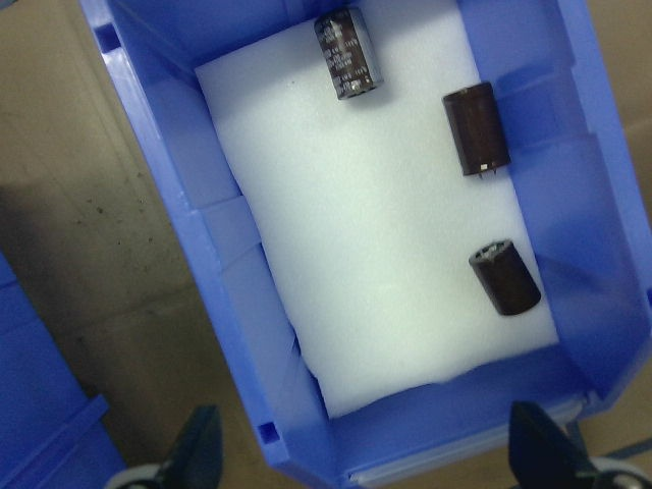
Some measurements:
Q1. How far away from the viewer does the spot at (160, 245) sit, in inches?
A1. About 13.6 in

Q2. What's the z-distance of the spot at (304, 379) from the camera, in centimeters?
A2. About 30.9 cm

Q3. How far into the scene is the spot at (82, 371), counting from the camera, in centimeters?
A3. About 35.8 cm

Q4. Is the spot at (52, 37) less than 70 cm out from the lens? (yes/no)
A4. Yes

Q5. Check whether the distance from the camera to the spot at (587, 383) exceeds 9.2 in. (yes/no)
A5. Yes

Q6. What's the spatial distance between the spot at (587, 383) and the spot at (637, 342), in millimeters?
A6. About 72 mm

